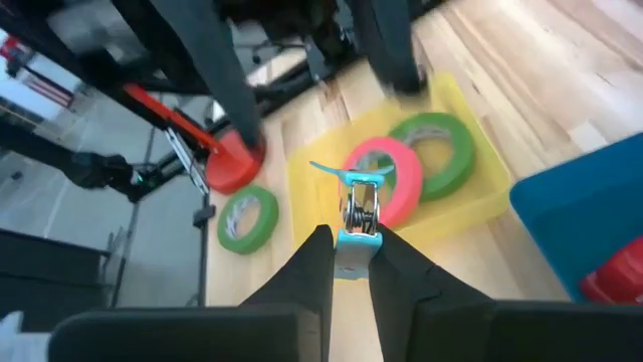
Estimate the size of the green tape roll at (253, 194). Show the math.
Real size: about 11.5 cm
Opposite edges: (232, 250), (263, 188)
Size in pixels = sqrt((263 - 232)^2 + (250 - 188)^2) = 69 px
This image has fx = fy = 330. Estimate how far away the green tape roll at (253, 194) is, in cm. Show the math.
Depth = focal length * real size / size in pixels = 330 * 11.5 / 69 = 55.0 cm
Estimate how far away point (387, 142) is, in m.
0.417
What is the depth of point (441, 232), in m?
0.371
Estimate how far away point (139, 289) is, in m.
2.177
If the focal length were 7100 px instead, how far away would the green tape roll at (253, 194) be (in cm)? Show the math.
Depth = focal length * real size / size in pixels = 7100 * 11.5 / 69 = 1183.3 cm
